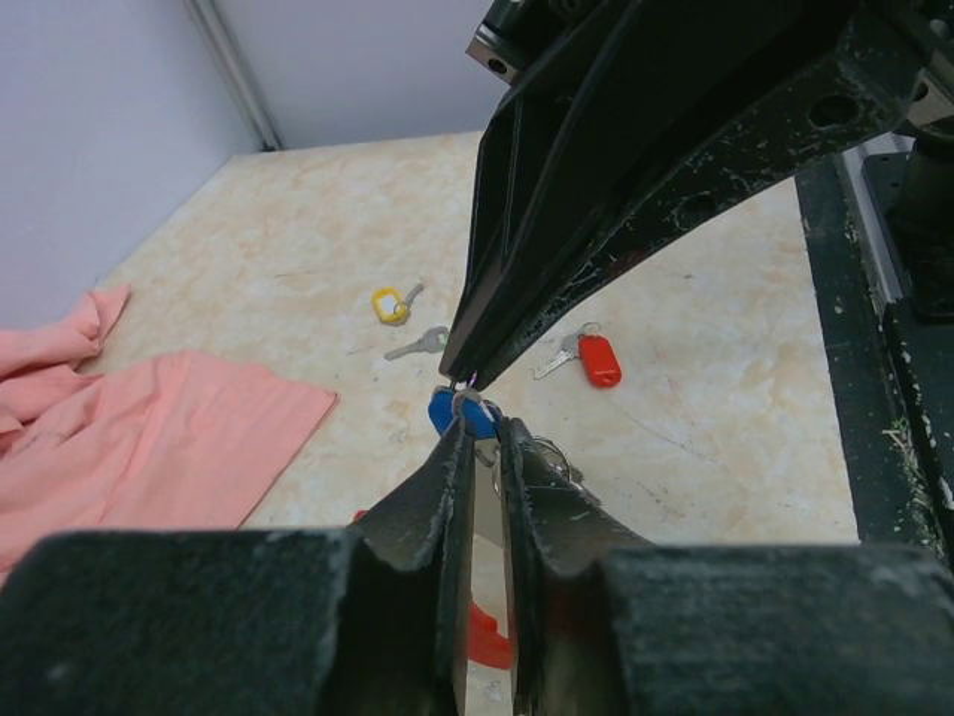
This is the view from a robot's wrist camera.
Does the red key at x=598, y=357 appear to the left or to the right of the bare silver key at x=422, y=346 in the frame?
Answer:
Right
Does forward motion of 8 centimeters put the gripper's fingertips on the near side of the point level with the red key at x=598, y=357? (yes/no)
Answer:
Yes
